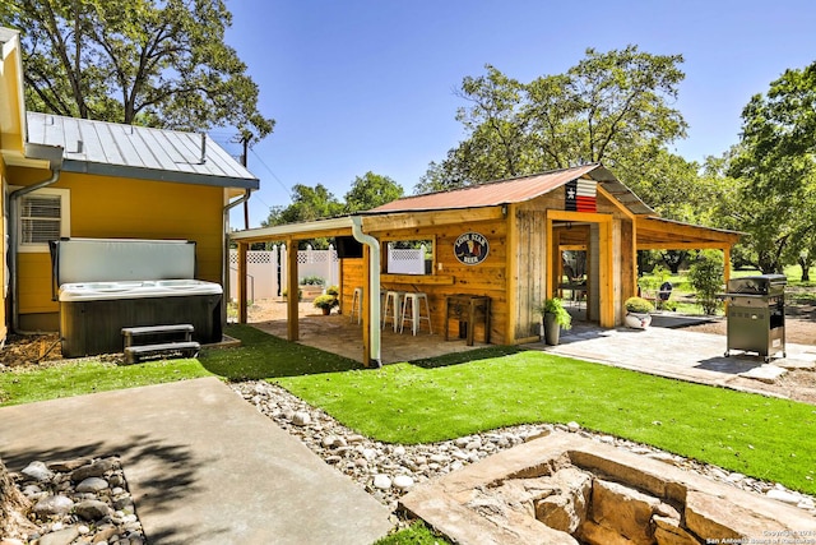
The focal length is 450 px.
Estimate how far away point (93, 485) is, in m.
2.652
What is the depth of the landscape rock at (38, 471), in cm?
273.0
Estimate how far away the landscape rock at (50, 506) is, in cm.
238.7
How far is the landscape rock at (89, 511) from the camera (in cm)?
236.3
